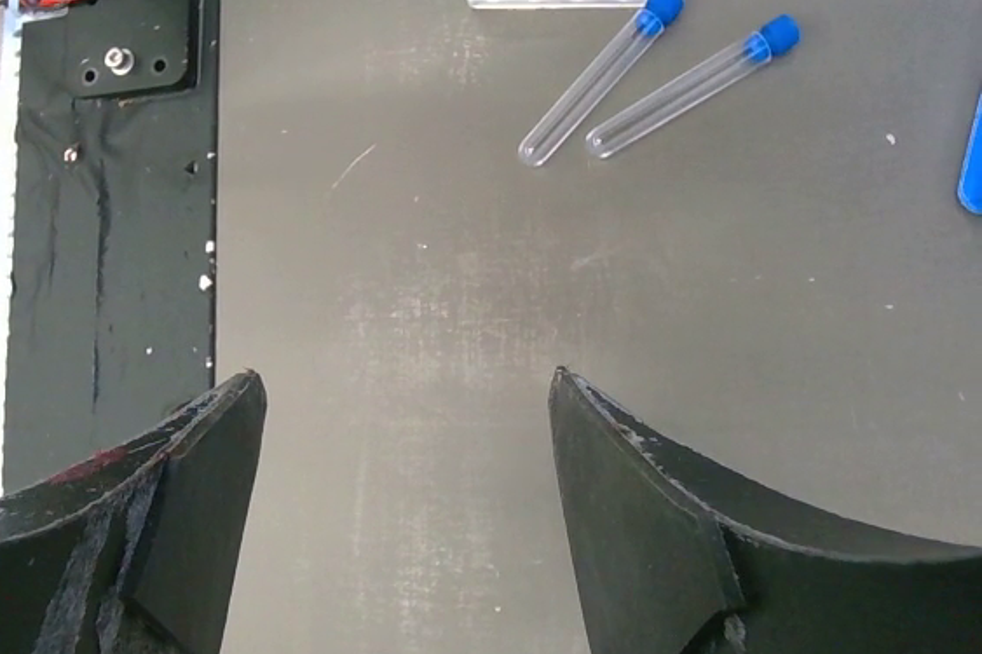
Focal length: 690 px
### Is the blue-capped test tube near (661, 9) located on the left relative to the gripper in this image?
nope

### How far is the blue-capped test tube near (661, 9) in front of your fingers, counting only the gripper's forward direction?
0.181 meters ahead.

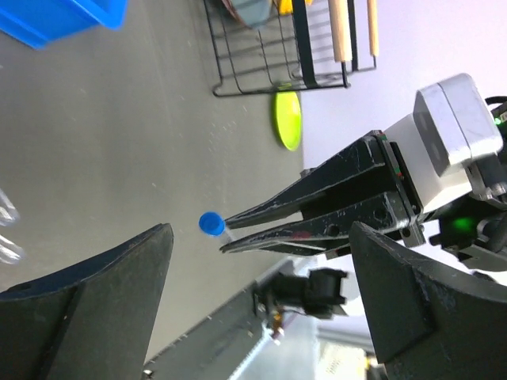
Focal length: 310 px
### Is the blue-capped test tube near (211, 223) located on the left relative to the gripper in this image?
yep

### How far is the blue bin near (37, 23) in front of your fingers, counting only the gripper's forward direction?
0.140 meters ahead.

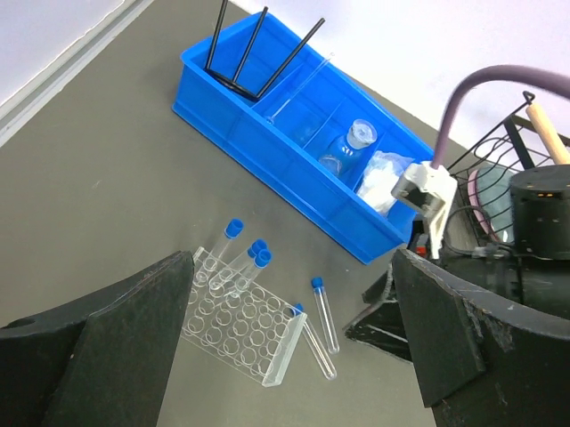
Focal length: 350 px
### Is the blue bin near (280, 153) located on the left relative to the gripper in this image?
yep

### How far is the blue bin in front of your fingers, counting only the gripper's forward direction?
0.243 meters ahead.

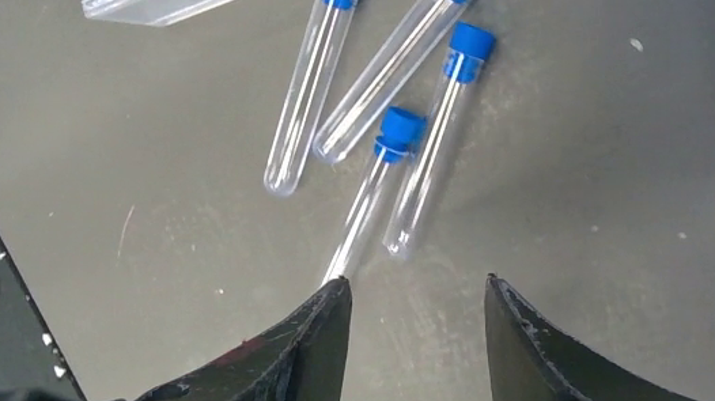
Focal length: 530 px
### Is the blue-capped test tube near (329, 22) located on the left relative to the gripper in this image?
yep

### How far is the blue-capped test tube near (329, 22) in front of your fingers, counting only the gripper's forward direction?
0.087 meters ahead.

